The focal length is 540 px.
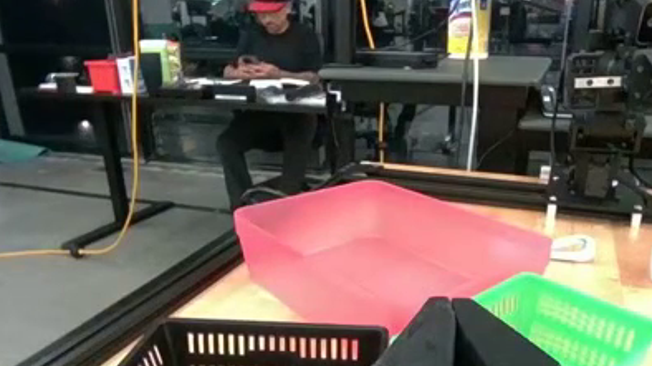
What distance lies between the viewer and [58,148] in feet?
13.970

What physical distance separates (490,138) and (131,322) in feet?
2.633

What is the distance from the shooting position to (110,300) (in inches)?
87.34

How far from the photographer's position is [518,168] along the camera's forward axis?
3.449 ft

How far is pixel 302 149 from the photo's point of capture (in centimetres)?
278.1

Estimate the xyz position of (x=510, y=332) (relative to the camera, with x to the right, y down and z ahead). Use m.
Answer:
(0.030, 0.024, 0.083)

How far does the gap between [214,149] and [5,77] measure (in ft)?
5.134

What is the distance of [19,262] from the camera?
2.614m

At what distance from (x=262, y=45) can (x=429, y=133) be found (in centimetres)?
94.0

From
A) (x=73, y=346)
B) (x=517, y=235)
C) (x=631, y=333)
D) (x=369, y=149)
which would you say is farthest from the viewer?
(x=369, y=149)

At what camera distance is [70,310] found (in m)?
2.159

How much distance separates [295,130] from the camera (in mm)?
2737

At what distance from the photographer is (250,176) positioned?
10.378 feet

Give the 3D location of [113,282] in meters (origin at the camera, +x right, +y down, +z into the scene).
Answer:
(-0.904, 0.432, 2.385)

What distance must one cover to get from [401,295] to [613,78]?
34.3cm

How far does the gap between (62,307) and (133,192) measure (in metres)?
1.024

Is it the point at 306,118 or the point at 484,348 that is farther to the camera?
the point at 306,118

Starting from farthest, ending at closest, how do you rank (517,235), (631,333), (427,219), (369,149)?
(369,149), (427,219), (517,235), (631,333)

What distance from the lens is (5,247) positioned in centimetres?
279.3

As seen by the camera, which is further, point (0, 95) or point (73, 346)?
point (0, 95)

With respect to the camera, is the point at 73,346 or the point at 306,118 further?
the point at 306,118

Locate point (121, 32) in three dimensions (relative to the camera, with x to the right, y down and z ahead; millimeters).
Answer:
(-1286, -951, 3680)

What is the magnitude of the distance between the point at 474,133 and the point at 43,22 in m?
3.701
